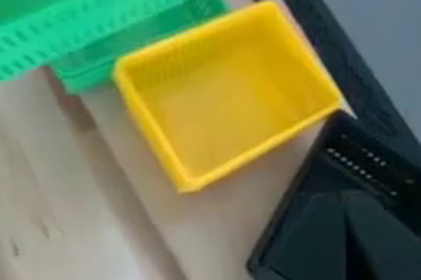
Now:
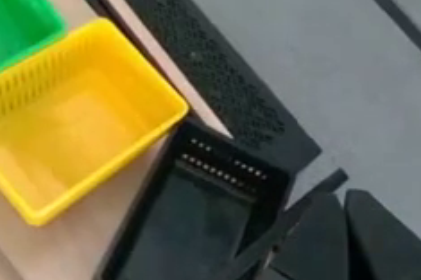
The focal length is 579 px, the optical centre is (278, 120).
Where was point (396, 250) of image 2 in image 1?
on the gripper
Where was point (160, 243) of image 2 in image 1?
hidden
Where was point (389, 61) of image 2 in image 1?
out of view
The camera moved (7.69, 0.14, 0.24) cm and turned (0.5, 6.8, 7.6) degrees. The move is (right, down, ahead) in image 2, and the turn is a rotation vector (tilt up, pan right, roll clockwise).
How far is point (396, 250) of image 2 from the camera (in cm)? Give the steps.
In image 1: it moves with the camera, so can't triangulate
Estimated depth ≈ 7.9 cm
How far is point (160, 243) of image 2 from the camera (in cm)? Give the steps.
In image 1: hidden, so can't triangulate
Estimated depth ≈ 49.6 cm
